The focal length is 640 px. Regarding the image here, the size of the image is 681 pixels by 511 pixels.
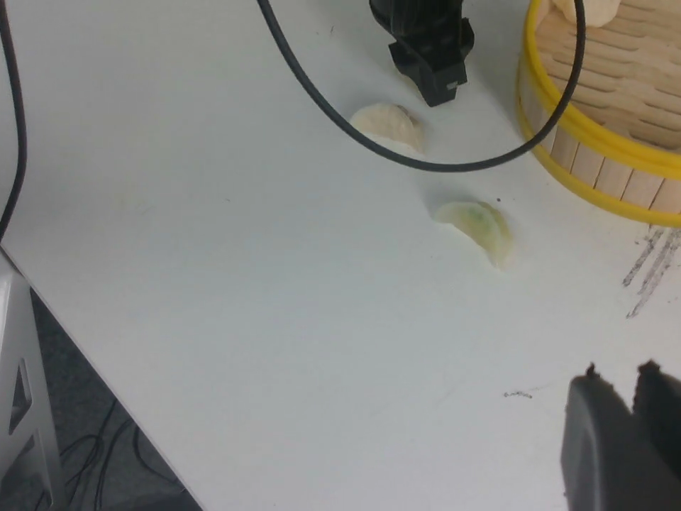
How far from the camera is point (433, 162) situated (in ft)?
1.589

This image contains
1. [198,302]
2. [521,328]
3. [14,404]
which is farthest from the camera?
[14,404]

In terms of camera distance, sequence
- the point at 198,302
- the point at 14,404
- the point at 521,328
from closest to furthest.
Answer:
the point at 521,328 < the point at 198,302 < the point at 14,404

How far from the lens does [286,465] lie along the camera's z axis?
0.399m

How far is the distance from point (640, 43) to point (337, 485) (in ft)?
1.230

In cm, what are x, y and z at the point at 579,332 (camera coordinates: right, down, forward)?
(15.2, 4.9, 40.4)

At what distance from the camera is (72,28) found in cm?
63.2

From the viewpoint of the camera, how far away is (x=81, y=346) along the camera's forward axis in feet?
1.530

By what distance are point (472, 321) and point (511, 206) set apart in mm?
93

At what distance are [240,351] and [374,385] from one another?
0.096 m

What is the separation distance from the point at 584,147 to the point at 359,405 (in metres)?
0.218

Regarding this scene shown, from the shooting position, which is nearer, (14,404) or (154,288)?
(154,288)

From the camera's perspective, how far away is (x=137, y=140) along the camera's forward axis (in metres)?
0.547

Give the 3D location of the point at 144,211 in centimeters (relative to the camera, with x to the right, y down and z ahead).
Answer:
(-15.3, -3.4, 51.1)

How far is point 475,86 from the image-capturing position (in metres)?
0.512

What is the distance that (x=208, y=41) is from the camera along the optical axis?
59.1cm

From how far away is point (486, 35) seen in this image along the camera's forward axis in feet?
1.757

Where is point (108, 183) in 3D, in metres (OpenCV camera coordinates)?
(-0.187, -0.058, 0.532)

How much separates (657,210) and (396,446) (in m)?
0.228

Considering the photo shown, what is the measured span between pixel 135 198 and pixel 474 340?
0.947ft

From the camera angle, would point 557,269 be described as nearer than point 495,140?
Yes

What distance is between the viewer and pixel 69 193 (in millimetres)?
534

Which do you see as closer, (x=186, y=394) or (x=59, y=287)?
(x=186, y=394)
